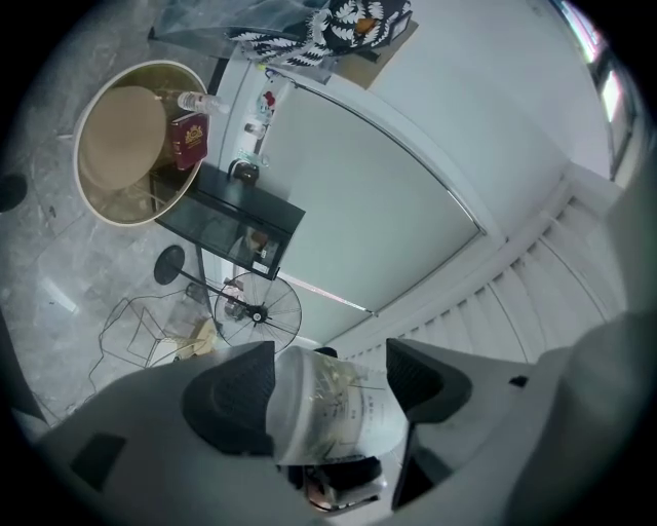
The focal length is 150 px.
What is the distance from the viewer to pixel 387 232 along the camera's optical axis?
1.40 meters

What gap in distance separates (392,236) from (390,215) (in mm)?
227

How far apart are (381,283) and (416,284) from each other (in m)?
0.46

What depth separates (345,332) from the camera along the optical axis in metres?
2.79

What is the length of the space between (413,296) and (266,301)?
5.655ft

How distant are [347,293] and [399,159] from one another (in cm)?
161.0

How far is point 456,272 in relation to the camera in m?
1.43

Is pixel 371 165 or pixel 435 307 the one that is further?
pixel 435 307

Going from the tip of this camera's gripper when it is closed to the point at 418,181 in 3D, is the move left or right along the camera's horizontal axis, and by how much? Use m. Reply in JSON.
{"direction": "right", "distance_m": 0.700}

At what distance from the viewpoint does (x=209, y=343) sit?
1.80m

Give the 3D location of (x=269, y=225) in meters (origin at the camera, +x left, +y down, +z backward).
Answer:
(0.330, -0.212, -0.794)

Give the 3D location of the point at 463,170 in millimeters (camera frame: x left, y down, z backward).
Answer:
(-908, -646, -763)

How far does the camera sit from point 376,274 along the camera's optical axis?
69.71 inches

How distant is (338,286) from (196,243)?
61.21 inches

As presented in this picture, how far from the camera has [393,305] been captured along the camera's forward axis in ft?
6.74

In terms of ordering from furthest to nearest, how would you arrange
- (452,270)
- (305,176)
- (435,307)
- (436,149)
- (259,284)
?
(435,307) → (452,270) → (259,284) → (305,176) → (436,149)

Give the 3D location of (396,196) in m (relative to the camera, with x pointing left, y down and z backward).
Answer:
(-0.552, -0.564, -1.171)

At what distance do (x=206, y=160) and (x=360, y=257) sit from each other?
5.433 feet

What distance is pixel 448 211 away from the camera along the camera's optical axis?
117.6 centimetres

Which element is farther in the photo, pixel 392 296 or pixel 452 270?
pixel 392 296

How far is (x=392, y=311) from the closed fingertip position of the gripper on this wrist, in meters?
2.23

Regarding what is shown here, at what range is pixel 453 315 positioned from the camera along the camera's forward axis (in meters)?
1.51

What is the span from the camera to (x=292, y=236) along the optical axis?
2.745ft

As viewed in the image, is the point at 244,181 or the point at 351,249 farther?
the point at 351,249

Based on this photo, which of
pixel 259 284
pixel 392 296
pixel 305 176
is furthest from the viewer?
pixel 392 296

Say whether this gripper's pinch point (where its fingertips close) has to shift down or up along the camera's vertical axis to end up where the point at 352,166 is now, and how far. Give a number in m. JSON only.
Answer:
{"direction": "up", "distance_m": 0.801}

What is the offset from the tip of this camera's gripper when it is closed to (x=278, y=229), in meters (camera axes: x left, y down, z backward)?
(0.290, -0.244, -0.700)
